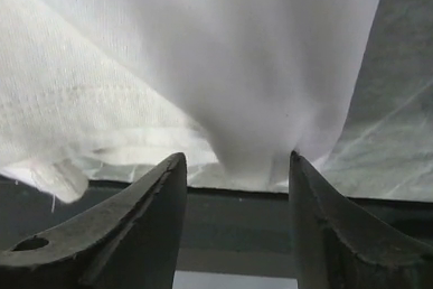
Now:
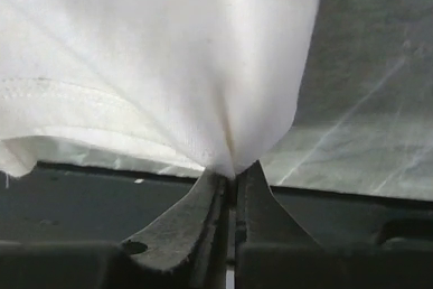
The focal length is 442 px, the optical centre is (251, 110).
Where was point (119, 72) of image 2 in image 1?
[156, 91]
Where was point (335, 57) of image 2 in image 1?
[372, 75]
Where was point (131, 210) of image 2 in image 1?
hidden
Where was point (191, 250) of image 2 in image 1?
on the gripper
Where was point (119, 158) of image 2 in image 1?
[134, 172]
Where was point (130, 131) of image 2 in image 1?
[157, 147]
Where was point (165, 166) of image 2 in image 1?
hidden
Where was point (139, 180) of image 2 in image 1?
hidden
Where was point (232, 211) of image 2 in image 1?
on the gripper
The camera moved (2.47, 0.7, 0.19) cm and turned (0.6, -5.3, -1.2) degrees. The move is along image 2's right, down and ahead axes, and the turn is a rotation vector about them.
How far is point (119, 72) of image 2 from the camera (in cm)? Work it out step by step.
In image 1: (156, 91)
Lens distortion: small
With the camera's turn undone = (156, 91) rotated by (-0.6, 5.3, 1.2) degrees = (198, 94)
Parallax in x = 198 - 119 = 79 px
Pixels from centre = 198 - 251 = -53 px
Depth = (focal length * move right - pixels from centre * move ahead) / parallax = (442 * 2.47 - (-53) * 0.19) / 79 = (1091.74 - (-10.07)) / 79 = 1101.81 / 79 = 13.9 cm
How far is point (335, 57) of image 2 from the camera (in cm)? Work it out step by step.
In image 1: (372, 75)
Lens distortion: small
With the camera's turn undone = (372, 75) rotated by (-0.6, 5.3, 1.2) degrees = (418, 82)
Parallax in x = 418 - 335 = 83 px
Pixels from centre = 418 - 251 = 167 px
Depth = (focal length * move right - pixels from centre * move ahead) / parallax = (442 * 2.47 - 167 * 0.19) / 83 = (1091.74 - 31.73) / 83 = 1060.01 / 83 = 12.8 cm
